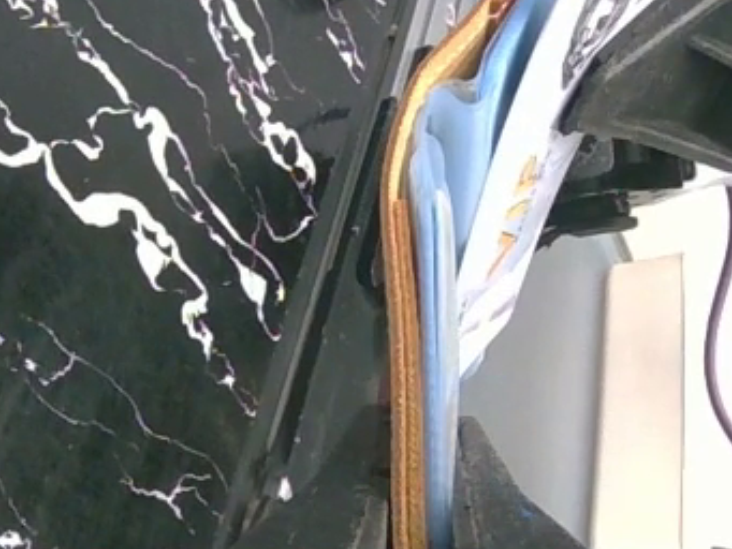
Find out if the card holder at (406, 286) is farther than 15cm from the camera No
How much distance separates the camera from the whitish card at (516, 211)? Roughly is fine. 18cm
Tell me how far into the scene point (112, 532) sits, measured from the camera. Roughly is fine. 31cm
Taking depth into account, what's the distance between the card holder at (406, 286) and point (346, 526)? Roughly is fine. 3cm
How far away does point (7, 299) sit from the point where this was shot? Roughly is fine. 29cm
Which of these two is further from the camera: point (499, 382), point (269, 134)? Point (499, 382)
hey which is further back, point (640, 127) or point (361, 393) Point (361, 393)
